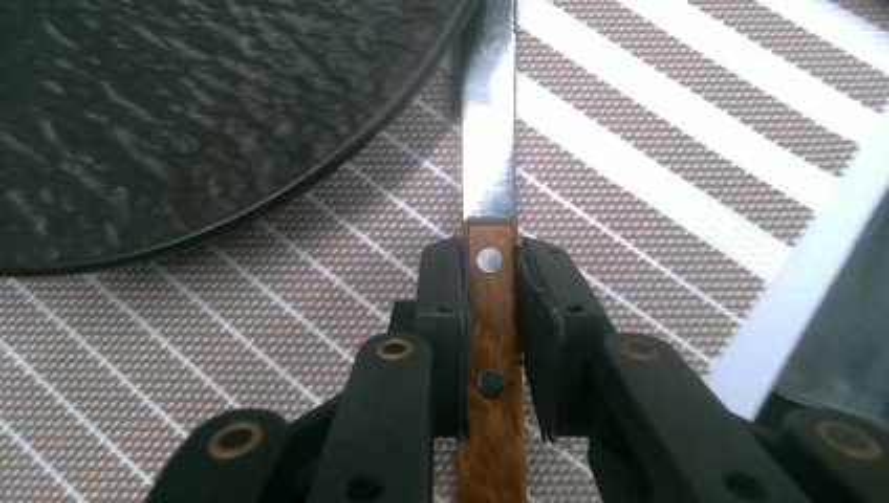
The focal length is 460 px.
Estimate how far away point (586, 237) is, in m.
0.114
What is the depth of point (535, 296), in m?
0.081
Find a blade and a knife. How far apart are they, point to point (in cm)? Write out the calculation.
Blade: at (489, 78), depth ≈ 10.4 cm
Knife: at (491, 445), depth ≈ 8.5 cm
Offset across the image ≈ 7.6 cm
Depth offset = 10.4 - 8.5 = 1.9 cm
Distance = √(offset across the image² + depth offset²) = √(7.6² + 1.9²) = 7.8 cm
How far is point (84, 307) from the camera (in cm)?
11.6
